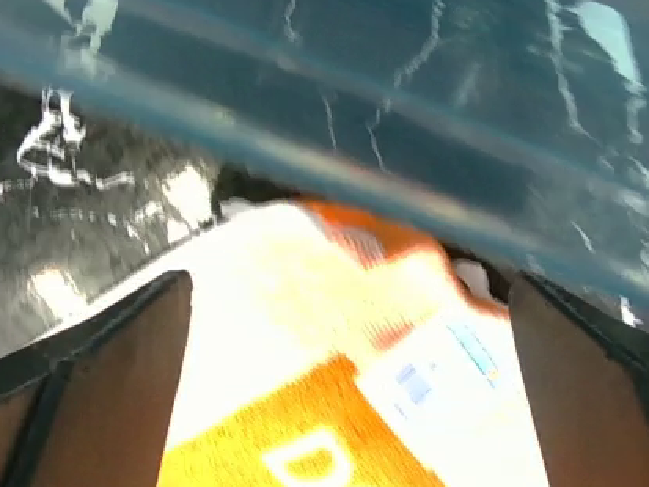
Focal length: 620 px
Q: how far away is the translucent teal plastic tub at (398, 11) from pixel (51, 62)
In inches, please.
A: 3.3 in
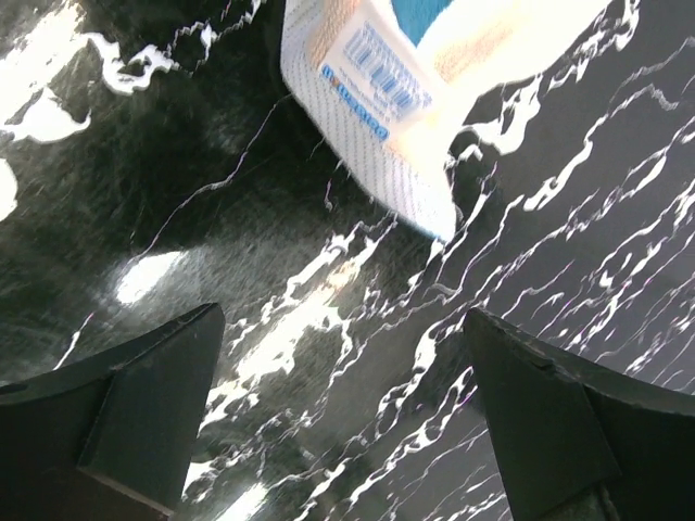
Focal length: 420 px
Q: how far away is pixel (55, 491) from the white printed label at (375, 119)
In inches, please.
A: 4.7 in
